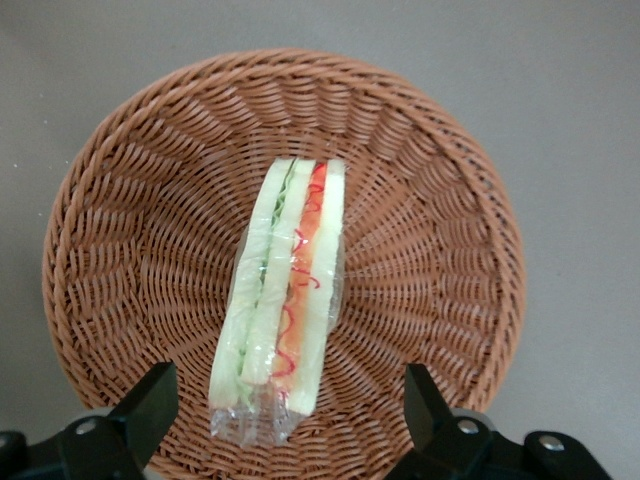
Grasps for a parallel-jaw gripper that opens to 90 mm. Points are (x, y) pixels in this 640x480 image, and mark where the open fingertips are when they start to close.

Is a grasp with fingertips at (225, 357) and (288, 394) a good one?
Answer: No

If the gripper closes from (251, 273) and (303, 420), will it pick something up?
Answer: No

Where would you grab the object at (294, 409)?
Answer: [[207, 299], [353, 328]]

